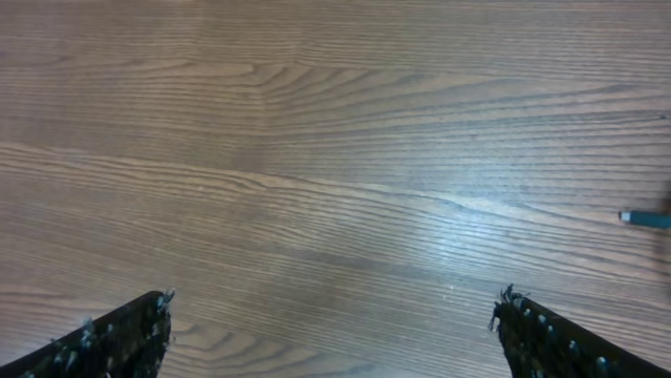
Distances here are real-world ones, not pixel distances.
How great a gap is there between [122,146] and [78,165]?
0.203 feet

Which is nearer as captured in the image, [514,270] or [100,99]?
[514,270]

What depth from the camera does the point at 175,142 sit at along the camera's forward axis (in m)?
0.38

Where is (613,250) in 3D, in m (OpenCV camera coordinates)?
(0.236, 0.052, 0.287)

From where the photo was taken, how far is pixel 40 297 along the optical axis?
38.2 cm

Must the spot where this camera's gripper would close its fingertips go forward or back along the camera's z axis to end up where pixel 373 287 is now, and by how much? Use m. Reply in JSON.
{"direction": "forward", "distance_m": 0.222}

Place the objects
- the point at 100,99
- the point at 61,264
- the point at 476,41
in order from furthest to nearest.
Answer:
the point at 100,99
the point at 61,264
the point at 476,41

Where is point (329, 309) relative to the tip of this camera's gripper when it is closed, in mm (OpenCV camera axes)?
(-6, 79, 226)

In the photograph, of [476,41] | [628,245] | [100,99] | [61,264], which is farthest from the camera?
[100,99]

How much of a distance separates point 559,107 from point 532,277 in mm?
159

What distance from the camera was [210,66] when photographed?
39.0cm

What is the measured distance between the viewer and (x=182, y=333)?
0.34 metres

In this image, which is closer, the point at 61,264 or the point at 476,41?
the point at 476,41

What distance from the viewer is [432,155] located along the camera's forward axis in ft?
1.07

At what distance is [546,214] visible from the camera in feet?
0.99

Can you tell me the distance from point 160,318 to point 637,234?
36.0 cm

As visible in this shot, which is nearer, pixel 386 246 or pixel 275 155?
pixel 386 246

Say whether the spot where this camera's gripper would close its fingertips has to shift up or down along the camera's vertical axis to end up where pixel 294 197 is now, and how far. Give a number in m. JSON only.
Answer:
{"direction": "up", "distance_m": 0.025}

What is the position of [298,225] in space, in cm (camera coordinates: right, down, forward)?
(-3.8, 3.5, 34.0)

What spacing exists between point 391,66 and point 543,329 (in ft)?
1.03

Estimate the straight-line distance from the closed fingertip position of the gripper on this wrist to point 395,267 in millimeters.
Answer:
231

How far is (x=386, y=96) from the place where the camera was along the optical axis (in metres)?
0.35

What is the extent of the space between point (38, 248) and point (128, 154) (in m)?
0.15

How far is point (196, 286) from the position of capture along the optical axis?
349mm

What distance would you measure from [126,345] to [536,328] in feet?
0.32

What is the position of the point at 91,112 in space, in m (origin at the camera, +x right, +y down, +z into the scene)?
(-0.298, -0.093, 0.410)

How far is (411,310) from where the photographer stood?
0.31m
